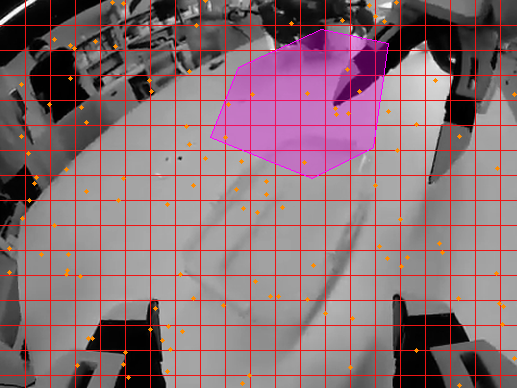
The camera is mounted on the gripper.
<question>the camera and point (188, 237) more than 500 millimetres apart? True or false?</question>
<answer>false</answer>
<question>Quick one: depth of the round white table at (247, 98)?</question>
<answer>The round white table at (247, 98) sits about 556 millimetres away.</answer>
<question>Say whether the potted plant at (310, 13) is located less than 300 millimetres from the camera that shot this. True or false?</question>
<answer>false</answer>
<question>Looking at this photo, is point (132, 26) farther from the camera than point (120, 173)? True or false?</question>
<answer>true</answer>
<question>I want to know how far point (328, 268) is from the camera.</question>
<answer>Its depth is about 216 millimetres.</answer>
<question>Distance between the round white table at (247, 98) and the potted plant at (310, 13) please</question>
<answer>316 millimetres</answer>
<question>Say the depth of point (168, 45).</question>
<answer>Point (168, 45) sits about 2393 millimetres away.</answer>
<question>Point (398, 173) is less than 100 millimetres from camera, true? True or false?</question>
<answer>false</answer>
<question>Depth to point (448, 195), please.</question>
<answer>Somewhere near 222 millimetres.</answer>
